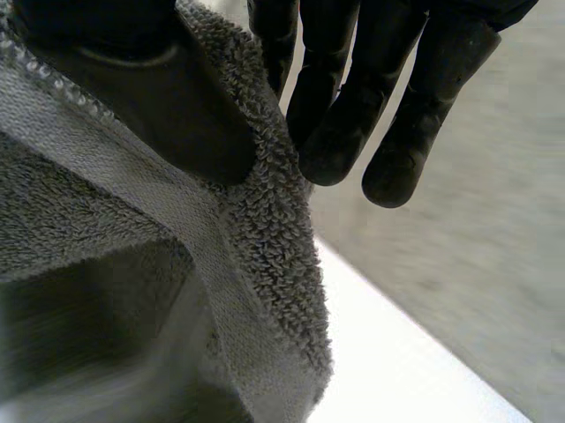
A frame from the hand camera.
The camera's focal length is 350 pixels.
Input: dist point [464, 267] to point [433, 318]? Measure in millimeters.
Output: 106 mm
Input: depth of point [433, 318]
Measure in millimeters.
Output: 612 mm
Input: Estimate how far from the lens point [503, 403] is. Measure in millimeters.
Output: 537 mm
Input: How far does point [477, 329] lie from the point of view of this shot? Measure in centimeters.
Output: 58 cm
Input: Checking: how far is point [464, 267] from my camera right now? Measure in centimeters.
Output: 59 cm
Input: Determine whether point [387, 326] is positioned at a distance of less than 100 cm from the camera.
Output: yes
